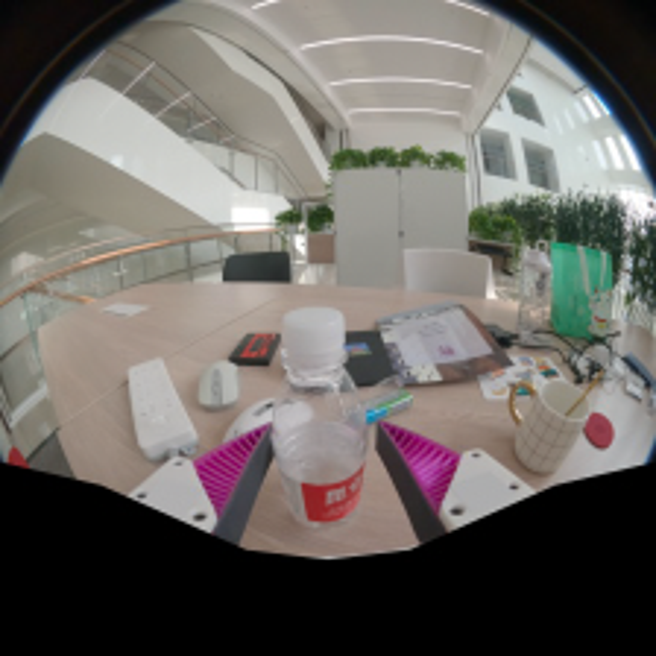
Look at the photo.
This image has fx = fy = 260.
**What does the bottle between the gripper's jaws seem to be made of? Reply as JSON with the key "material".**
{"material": "plastic"}

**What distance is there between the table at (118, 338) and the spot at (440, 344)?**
Approx. 78.1 cm.

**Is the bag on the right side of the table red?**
No, the bag is green.

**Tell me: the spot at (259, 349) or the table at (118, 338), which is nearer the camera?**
The spot at (259, 349).

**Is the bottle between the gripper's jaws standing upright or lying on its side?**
Standing upright

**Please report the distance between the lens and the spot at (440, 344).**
Approx. 41.5 cm.

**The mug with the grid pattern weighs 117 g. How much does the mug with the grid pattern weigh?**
117 g

